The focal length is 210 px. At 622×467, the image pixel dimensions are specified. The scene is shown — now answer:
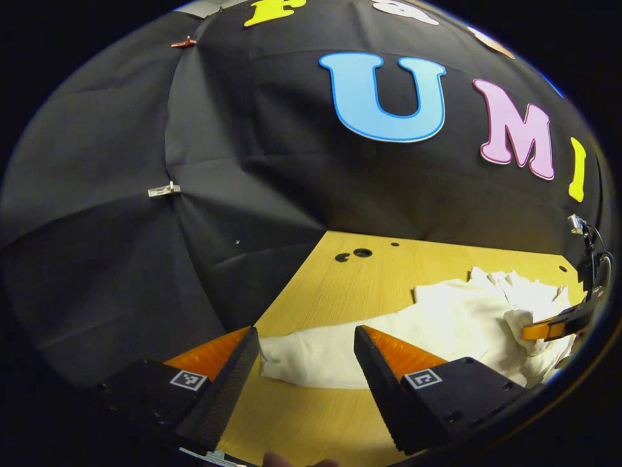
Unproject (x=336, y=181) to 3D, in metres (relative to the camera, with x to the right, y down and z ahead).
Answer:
(0.074, -0.168, 0.578)

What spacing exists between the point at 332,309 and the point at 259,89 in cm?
66.2

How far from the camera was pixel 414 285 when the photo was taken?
0.413m

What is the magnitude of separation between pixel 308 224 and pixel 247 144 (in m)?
0.347

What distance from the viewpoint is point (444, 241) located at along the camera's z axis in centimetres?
58.7

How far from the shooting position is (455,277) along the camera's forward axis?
0.420m

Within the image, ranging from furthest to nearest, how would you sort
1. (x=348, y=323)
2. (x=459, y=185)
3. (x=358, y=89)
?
(x=459, y=185)
(x=358, y=89)
(x=348, y=323)

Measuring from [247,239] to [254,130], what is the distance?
0.391 m

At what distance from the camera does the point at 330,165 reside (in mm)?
550

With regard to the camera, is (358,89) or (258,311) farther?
(258,311)

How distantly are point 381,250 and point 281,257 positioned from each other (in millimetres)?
322

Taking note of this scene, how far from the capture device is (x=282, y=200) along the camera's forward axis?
25.27 inches

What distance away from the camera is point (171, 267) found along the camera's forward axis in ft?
1.580

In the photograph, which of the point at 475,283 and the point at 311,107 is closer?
the point at 475,283

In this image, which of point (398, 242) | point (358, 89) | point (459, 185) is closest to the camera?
point (358, 89)

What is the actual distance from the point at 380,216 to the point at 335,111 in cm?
37.0

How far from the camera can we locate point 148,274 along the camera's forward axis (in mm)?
410

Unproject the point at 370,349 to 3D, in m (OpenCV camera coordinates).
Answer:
(0.037, 0.080, 0.105)

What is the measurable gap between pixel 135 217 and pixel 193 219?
0.607 feet

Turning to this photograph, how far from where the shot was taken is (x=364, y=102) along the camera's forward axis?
40.7 cm

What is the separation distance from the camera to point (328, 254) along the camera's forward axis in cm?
56.2

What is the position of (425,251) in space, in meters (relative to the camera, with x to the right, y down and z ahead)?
(0.347, 0.059, 0.560)

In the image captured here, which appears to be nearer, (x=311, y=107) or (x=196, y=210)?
(x=311, y=107)
